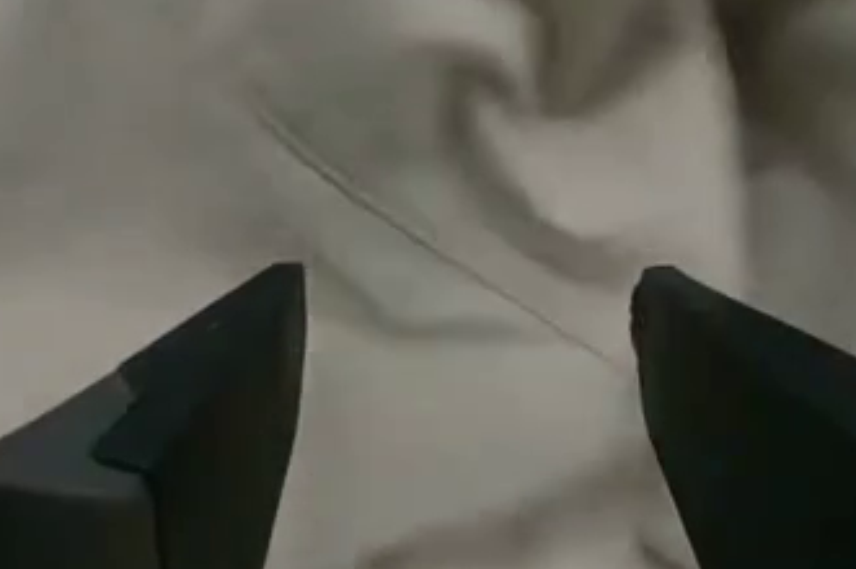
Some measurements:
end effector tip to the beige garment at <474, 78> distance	5.1 inches
